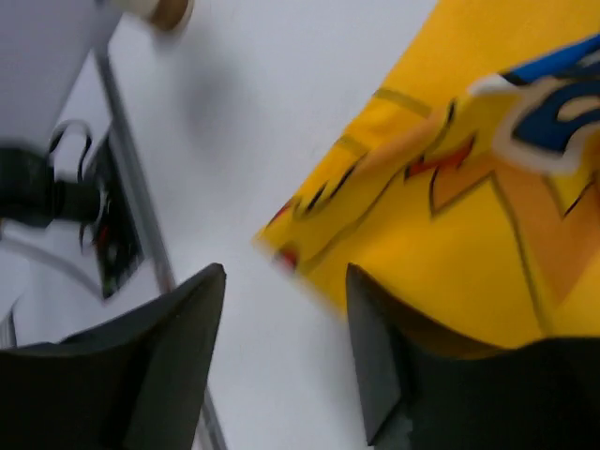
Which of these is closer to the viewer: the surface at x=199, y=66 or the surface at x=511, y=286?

the surface at x=511, y=286

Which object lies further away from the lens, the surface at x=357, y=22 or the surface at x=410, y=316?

the surface at x=357, y=22

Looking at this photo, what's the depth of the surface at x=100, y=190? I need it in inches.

approximately 19.1 inches

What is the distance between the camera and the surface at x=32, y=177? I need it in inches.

approximately 15.4 inches

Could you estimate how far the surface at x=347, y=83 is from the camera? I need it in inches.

approximately 10.5 inches

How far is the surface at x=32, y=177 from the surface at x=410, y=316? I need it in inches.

approximately 17.4 inches

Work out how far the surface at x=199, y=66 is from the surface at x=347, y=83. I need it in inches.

approximately 8.3 inches

